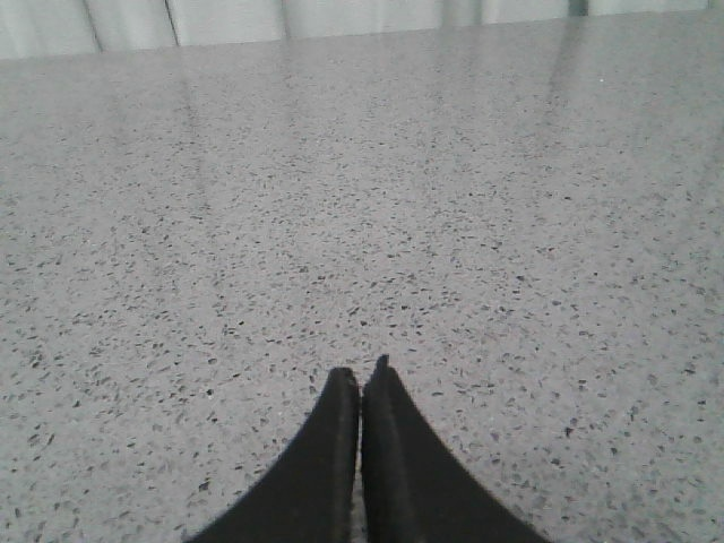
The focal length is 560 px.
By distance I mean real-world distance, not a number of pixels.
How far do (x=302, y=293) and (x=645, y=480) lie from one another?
0.126m

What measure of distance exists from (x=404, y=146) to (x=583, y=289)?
0.494 feet

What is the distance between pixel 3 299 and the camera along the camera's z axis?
0.720 feet

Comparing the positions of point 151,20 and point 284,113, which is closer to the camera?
point 284,113

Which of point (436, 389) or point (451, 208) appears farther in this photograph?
point (451, 208)

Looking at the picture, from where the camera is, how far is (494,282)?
217mm

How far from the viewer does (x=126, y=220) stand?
26.7 centimetres

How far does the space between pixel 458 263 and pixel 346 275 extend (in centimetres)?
4.6

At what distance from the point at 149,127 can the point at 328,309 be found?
0.228m

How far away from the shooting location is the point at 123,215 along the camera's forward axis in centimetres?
27.1

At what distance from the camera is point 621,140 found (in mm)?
322

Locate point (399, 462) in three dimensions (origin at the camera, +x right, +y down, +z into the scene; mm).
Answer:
(5, 30, 79)

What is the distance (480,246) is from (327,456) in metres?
0.170

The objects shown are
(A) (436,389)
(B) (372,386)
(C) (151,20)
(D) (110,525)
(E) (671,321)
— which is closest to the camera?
(B) (372,386)

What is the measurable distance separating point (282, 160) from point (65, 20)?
1.105 ft

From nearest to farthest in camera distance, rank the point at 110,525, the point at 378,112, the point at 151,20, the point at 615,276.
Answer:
the point at 110,525, the point at 615,276, the point at 378,112, the point at 151,20

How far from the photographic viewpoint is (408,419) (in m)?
0.091

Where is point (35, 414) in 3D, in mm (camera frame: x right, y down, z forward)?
(-99, 50, 171)

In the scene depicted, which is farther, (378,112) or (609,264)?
(378,112)

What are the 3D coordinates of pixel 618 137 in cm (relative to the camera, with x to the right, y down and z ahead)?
(14.8, -6.5, 32.6)

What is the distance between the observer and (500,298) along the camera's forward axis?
208mm

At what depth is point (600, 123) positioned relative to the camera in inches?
13.58

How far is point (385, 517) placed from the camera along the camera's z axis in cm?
7.6
